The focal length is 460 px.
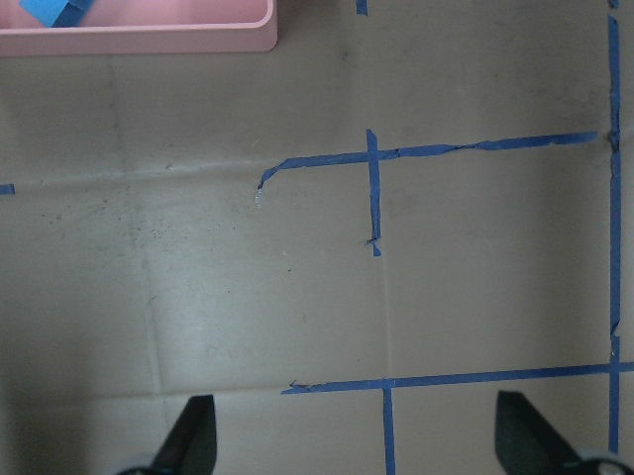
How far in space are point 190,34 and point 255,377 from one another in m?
0.344

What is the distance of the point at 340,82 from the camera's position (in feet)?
1.485

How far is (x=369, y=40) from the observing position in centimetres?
44.7

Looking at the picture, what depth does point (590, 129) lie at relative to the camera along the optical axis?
1.483ft

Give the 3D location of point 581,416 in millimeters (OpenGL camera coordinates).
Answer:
(280, -197, -493)

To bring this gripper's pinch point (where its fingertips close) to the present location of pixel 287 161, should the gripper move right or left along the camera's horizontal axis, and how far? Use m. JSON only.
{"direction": "left", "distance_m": 0.047}

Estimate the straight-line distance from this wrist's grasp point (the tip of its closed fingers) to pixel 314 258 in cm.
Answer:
32.0

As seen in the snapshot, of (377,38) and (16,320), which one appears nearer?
(377,38)

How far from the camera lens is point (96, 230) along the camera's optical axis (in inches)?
18.86

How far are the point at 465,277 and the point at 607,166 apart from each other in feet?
0.586

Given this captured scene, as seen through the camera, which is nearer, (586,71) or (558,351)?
(586,71)

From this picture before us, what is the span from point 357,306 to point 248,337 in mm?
122

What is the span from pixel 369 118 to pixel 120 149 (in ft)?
0.835

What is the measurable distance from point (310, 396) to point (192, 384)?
0.129 meters

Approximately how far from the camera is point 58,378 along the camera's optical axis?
0.502m

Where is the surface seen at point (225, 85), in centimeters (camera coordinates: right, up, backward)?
(-9.7, 14.8, -45.6)

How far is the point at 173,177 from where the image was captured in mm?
470

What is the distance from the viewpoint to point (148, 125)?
463 millimetres

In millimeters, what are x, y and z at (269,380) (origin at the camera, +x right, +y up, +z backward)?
(-58, -159, -496)

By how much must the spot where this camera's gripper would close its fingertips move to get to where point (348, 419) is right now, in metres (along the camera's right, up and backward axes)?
(0.017, -0.142, -0.340)

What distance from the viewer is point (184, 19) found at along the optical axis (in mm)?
447

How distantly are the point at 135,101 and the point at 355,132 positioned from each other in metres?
0.223

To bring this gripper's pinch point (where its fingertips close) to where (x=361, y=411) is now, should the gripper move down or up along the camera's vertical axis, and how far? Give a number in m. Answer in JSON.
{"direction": "down", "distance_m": 0.133}

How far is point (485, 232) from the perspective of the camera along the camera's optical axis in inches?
18.45
